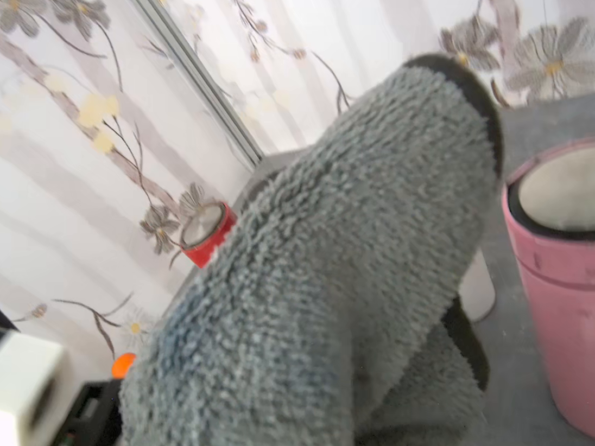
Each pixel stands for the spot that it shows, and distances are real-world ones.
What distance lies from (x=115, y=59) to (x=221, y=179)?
319 millimetres

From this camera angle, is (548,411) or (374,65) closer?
(548,411)

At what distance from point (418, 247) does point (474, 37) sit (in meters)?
0.611

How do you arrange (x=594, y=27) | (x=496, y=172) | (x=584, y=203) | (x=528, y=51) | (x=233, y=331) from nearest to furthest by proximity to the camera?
(x=233, y=331) → (x=496, y=172) → (x=584, y=203) → (x=594, y=27) → (x=528, y=51)

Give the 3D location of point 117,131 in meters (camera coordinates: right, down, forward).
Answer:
(-0.358, -0.168, 0.697)

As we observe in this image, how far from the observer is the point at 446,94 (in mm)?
73

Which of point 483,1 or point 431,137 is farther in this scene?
point 483,1

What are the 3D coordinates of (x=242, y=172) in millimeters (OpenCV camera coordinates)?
(-142, -115, 926)

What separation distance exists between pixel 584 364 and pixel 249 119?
0.785 meters

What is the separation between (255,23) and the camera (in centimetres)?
71.1

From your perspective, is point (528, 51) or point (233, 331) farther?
point (528, 51)

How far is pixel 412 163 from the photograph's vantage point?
0.067 m

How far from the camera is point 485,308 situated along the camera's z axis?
0.398 metres

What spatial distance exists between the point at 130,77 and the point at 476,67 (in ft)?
1.989

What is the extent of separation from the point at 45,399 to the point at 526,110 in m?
0.660

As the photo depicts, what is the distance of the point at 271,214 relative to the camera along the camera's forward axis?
2.35 inches

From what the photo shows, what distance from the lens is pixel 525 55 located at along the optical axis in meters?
0.563

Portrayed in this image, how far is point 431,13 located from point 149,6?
52.2 cm

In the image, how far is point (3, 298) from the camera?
0.545 meters

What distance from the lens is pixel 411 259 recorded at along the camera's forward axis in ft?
0.208

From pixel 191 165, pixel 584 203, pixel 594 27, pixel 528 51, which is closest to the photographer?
pixel 584 203

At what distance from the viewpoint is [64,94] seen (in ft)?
2.055

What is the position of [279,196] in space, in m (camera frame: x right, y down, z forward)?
(-0.003, -0.004, 0.061)
